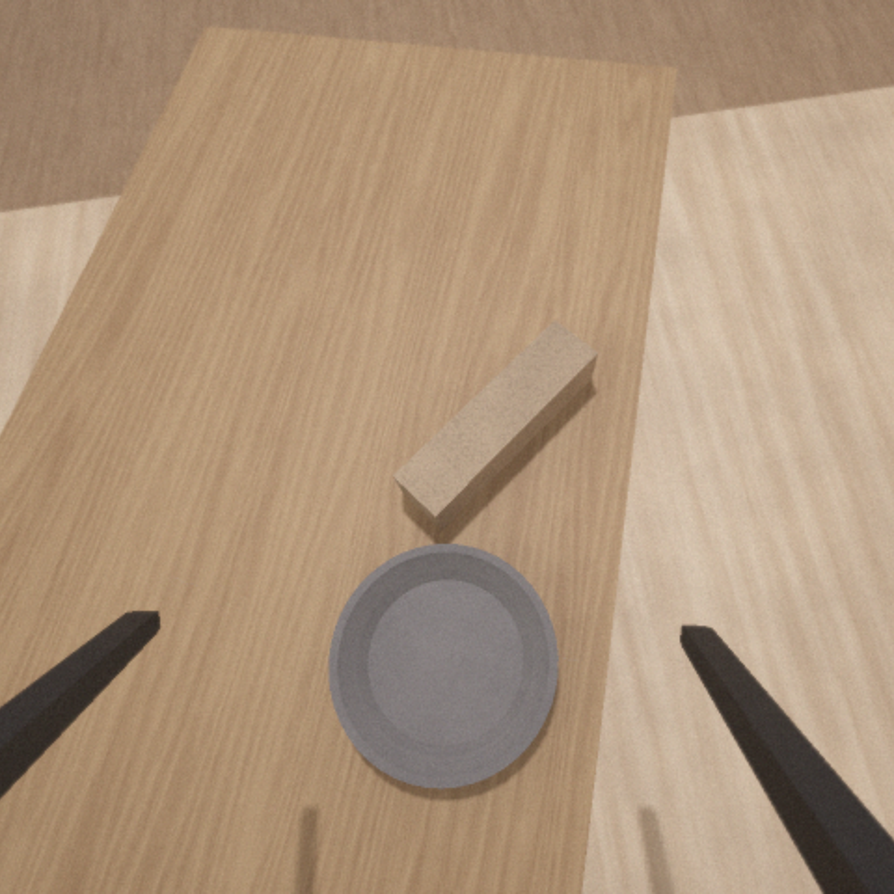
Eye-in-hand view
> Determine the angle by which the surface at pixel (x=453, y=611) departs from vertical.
90°.
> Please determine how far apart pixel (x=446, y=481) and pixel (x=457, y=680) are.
77 mm.
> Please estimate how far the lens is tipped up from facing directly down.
22°.
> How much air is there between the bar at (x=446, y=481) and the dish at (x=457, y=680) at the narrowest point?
9 mm.
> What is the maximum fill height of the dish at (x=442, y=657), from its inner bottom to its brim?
10 mm.
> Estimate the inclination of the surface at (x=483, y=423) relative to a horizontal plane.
0°.
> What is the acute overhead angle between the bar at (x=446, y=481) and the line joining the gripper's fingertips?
47°.
